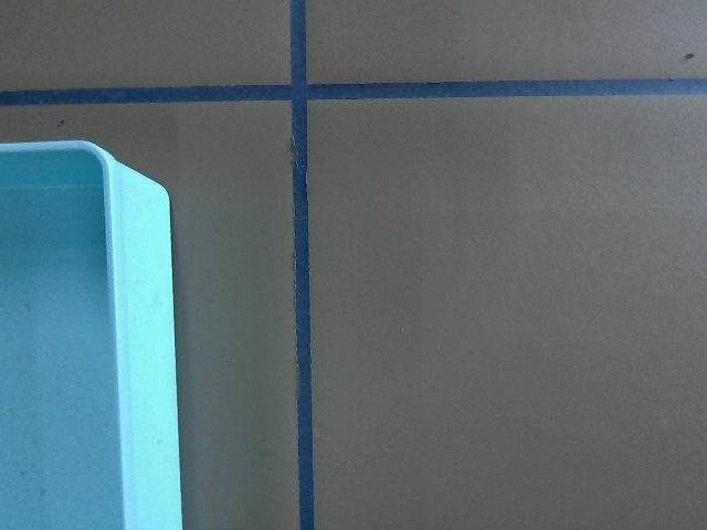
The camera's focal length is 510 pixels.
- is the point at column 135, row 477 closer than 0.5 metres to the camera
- Yes.
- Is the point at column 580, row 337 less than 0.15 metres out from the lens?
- No.
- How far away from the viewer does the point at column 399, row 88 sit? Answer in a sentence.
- The camera's distance to the point at column 399, row 88 comes out to 0.342 metres.
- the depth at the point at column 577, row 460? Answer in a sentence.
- Looking through the camera, the point at column 577, row 460 is about 0.353 metres away.
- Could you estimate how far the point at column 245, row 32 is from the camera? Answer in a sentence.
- From where the picture was taken, the point at column 245, row 32 is about 0.341 metres away.
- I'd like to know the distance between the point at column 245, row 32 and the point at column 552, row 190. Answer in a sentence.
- As the crow flies, the point at column 245, row 32 to the point at column 552, row 190 is 0.231 metres.
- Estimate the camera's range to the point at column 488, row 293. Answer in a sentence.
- Relative to the camera, the point at column 488, row 293 sits at a depth of 0.348 metres.
